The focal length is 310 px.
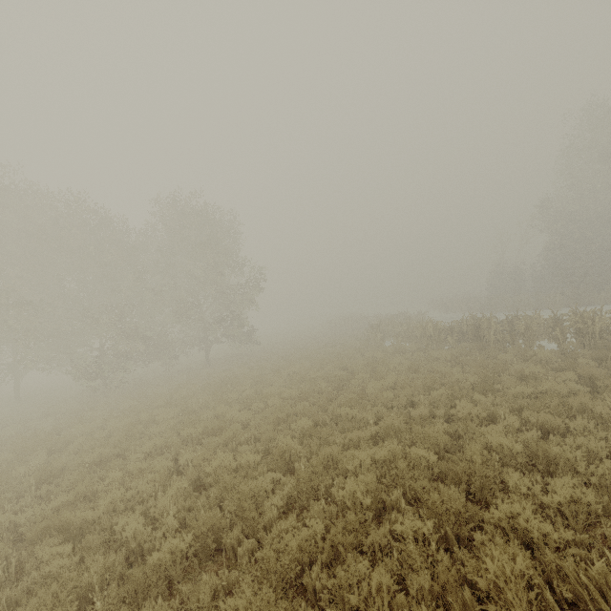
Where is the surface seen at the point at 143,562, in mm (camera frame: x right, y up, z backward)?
(-2766, -4398, -5223)

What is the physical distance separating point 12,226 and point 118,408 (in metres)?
15.2

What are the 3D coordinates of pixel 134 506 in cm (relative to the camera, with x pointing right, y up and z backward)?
(-376, -441, -670)

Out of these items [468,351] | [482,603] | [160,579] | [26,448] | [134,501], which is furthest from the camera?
[468,351]

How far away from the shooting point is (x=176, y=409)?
42.0 feet

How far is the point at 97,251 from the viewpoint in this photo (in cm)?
2020

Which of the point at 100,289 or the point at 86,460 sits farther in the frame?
the point at 100,289

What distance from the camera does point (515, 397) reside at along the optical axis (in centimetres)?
940

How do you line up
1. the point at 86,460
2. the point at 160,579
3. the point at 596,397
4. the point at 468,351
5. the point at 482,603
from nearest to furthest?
1. the point at 482,603
2. the point at 160,579
3. the point at 596,397
4. the point at 86,460
5. the point at 468,351

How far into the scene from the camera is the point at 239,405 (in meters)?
12.3

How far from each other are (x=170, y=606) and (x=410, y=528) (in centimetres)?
340

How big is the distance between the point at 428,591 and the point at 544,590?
1.25 meters

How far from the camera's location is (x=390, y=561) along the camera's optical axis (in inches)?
164

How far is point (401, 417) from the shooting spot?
793 cm

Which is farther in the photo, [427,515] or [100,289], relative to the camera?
[100,289]

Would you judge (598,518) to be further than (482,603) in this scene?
Yes

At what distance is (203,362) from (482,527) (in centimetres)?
2512

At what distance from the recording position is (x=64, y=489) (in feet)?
25.8

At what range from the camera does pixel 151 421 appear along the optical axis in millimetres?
12227

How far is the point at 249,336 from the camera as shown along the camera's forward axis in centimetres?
2680

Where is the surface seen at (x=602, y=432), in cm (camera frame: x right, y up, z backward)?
(585, -251, -601)
